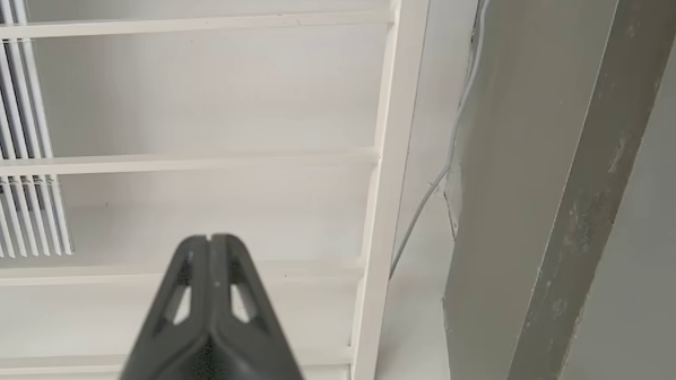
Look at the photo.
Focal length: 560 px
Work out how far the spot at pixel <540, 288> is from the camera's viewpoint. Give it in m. 0.778 meters.
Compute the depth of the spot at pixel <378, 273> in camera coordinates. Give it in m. 0.889 meters.
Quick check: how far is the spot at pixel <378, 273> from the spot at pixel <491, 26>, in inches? 15.4 inches.
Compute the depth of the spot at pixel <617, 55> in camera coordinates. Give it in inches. 25.4 inches.
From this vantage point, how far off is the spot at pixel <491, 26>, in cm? 86.8 centimeters.
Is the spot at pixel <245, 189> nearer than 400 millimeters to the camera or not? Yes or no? No.
